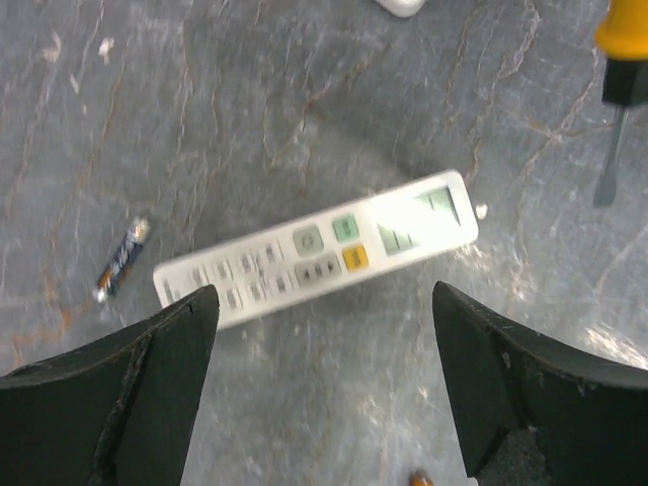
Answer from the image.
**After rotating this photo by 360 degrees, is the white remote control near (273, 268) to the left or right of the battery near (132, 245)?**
right

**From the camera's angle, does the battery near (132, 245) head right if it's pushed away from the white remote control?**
no

